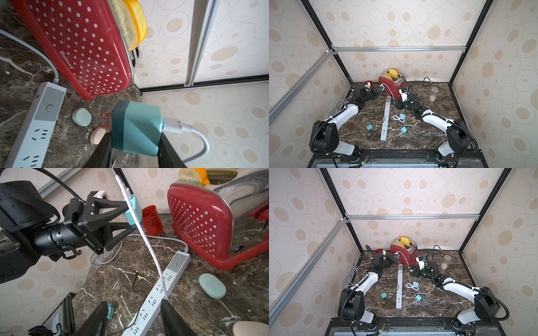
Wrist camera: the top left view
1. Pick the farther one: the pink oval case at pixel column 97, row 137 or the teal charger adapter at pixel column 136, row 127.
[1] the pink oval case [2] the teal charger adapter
[1]
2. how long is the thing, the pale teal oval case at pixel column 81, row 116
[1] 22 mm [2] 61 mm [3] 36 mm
[2]
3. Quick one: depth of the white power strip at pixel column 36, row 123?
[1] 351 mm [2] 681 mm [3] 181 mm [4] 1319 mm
[3]
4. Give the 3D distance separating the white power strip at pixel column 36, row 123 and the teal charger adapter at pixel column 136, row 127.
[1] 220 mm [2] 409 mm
[1]
